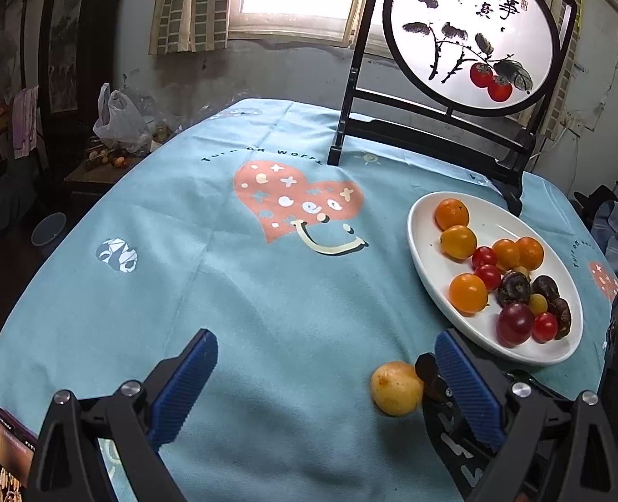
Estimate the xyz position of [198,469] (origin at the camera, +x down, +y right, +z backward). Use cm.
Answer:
(13.4, -7.1, -12.3)

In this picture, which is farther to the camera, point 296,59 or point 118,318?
point 296,59

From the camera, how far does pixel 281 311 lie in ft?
0.703

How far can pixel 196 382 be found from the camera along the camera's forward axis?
0.089m

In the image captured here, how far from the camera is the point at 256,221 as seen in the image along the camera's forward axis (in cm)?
27.8

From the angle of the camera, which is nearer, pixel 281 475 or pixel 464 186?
pixel 281 475

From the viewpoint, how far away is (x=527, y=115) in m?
0.653

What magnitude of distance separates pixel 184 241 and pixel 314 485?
0.750 ft

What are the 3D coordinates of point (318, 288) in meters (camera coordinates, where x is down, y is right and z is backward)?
(0.032, 0.008, -0.235)

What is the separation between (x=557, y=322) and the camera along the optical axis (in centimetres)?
19.4

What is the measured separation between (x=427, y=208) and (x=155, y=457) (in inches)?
13.24

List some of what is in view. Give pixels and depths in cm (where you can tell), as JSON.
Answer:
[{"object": "phone", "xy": [5, 469]}, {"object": "screen stand", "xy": [430, 141], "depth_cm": 42.6}]

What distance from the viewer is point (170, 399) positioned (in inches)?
2.74

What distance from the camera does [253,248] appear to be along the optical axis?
25.6cm

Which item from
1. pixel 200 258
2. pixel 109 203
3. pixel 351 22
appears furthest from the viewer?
pixel 351 22

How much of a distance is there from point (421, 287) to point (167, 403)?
0.237 meters

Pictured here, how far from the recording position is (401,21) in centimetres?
31.3

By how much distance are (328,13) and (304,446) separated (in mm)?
1178
